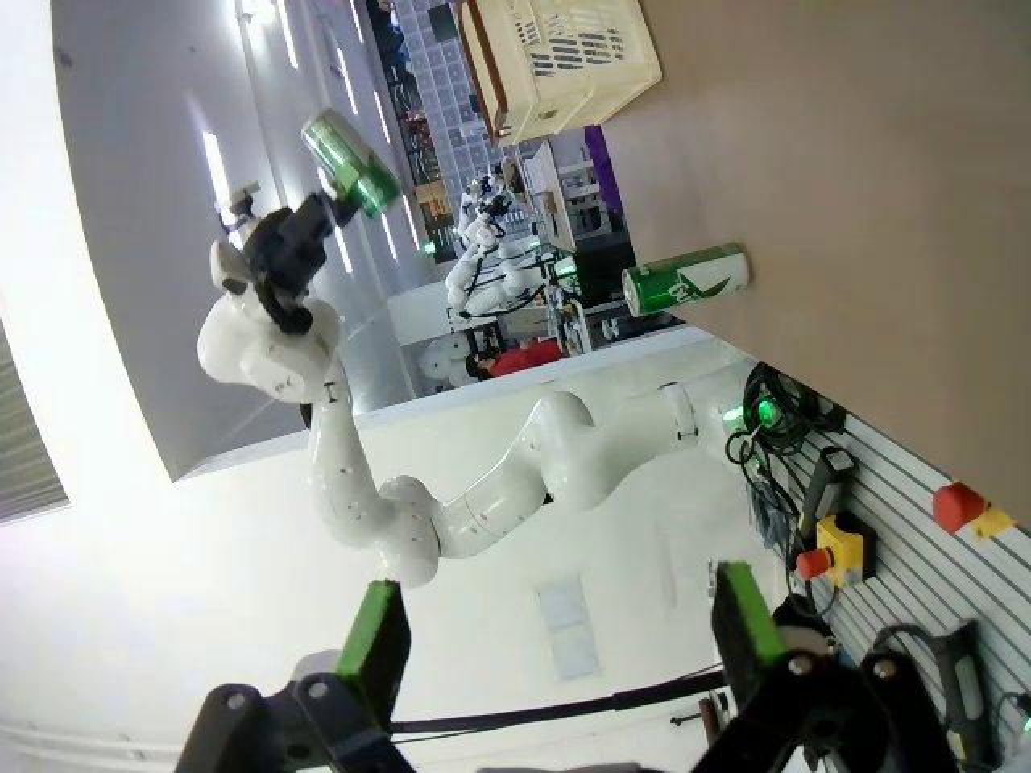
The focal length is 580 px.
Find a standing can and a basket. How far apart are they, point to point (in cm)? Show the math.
Standing can: pixel (687, 282), depth ≈ 57.4 cm
Basket: pixel (564, 66), depth ≈ 60.9 cm
Offset across the image ≈ 29.8 cm
Depth offset = 60.9 - 57.4 = 3.5 cm
Distance = sqrt(offset across the image^2 + depth offset^2) = sqrt(29.8^2 + 3.5^2) = 30.0 cm
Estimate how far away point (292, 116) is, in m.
3.68
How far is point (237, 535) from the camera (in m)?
1.96
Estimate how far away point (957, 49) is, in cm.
19.5
